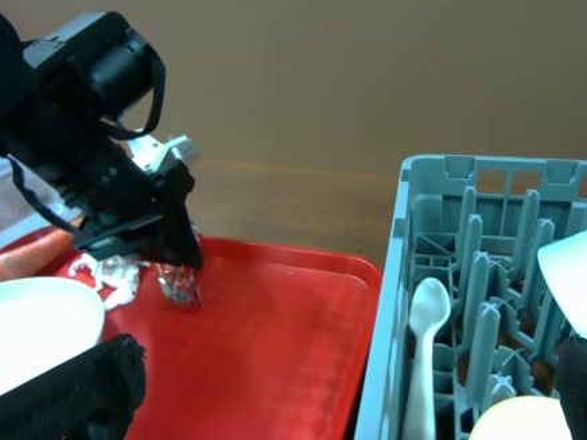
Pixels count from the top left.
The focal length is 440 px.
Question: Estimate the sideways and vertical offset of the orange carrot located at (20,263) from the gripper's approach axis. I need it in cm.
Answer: 31.6 cm left, then 15.8 cm down

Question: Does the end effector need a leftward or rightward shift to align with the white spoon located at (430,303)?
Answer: Right

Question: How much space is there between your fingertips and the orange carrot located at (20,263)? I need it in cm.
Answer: 44.7 cm

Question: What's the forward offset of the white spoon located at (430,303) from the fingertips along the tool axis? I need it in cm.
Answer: 19.6 cm

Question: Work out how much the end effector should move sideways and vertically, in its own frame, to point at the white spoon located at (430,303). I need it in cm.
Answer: 5.9 cm right, then 14.0 cm down

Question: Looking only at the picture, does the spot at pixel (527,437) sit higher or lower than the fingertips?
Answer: Lower

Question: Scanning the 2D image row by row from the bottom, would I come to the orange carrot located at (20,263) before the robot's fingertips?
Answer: No

